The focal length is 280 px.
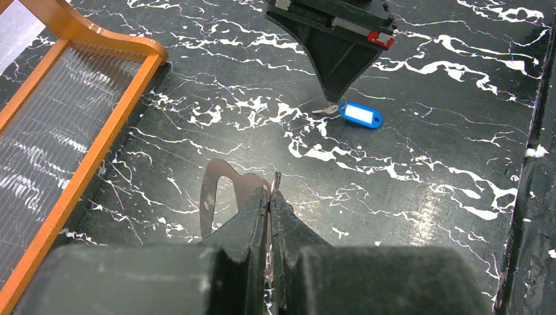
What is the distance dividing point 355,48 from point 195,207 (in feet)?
0.718

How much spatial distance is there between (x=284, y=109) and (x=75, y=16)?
11.74 inches

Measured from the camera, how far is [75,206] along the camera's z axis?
1.073 feet

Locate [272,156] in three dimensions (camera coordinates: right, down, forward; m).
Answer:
(0.000, -0.004, 0.311)

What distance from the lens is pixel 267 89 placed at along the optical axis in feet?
1.142

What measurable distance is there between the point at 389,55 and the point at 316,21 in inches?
6.75

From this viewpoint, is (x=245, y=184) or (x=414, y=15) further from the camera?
(x=414, y=15)

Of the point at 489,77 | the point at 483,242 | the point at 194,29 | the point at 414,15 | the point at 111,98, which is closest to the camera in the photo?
the point at 483,242

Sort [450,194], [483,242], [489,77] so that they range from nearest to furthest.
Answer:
[483,242] < [450,194] < [489,77]

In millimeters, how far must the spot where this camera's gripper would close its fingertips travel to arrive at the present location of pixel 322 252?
117

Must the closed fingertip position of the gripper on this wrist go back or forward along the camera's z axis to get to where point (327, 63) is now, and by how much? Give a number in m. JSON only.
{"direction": "forward", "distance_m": 0.104}

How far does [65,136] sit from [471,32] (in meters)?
0.527

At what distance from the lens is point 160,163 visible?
0.331 m

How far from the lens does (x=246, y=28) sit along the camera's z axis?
398 mm

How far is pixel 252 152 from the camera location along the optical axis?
0.317m

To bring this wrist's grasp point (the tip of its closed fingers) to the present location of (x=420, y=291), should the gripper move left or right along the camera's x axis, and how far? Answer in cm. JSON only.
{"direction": "right", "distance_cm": 1.8}

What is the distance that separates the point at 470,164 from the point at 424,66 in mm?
125

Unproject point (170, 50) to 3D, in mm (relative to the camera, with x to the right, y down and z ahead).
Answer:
(-148, -158, 406)

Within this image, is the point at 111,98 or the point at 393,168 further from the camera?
the point at 111,98

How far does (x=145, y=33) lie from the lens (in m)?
0.430

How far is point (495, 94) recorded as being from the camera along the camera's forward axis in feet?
0.975

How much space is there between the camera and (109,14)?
18.32 inches

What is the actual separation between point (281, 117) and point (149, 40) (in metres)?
0.201

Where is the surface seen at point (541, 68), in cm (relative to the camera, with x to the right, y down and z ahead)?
(28.9, -9.8, 30.1)

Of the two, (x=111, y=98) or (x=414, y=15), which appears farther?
(x=111, y=98)

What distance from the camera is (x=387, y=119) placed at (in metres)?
0.306

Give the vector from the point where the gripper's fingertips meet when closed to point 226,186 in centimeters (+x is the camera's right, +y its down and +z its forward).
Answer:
(-4.7, 1.0, 15.6)
